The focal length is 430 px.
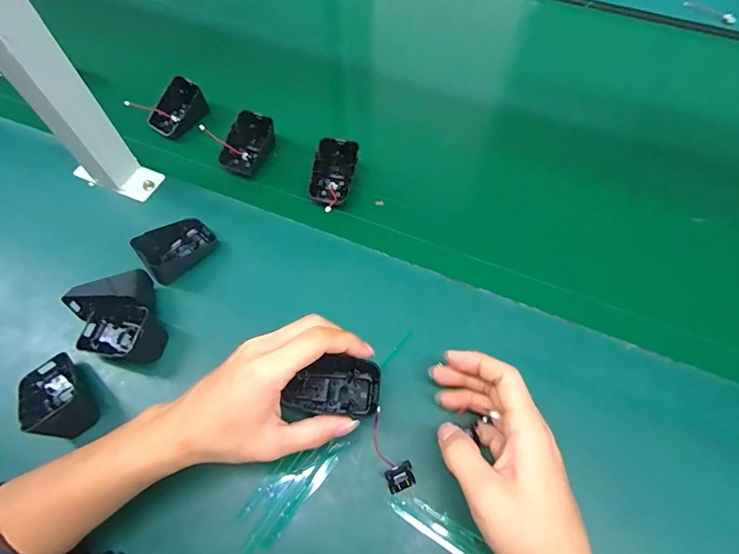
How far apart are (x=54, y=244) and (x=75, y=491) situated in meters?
0.289

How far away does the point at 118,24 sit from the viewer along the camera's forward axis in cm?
66.8

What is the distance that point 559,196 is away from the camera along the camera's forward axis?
0.599 m

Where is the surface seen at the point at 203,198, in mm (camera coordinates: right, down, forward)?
(-182, -85, 470)

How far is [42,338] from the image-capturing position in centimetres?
39.4

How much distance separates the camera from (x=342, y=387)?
335mm

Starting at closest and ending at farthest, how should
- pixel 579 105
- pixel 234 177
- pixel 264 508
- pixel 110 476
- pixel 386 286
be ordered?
pixel 110 476, pixel 264 508, pixel 386 286, pixel 234 177, pixel 579 105

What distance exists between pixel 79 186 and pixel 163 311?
19.9 cm

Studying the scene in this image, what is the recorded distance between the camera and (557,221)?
0.600 meters

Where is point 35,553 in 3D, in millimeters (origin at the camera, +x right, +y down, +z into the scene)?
(-206, 171, 263)

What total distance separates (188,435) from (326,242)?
0.232 m

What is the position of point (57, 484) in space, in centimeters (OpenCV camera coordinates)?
(-19.9, 13.3, 27.3)

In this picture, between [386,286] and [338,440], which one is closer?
[338,440]

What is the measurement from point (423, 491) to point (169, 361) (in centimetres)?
24.8

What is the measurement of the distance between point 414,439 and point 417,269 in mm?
161

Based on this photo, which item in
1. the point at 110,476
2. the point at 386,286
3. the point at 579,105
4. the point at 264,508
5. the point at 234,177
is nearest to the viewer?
the point at 110,476

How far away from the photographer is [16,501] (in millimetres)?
274

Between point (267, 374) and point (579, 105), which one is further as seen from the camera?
point (579, 105)

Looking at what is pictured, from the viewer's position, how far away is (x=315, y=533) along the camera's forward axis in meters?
0.318

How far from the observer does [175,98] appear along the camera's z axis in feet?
1.730

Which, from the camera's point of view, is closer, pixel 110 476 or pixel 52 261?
pixel 110 476

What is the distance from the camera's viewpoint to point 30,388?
0.356 m

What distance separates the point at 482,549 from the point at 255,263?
0.318m
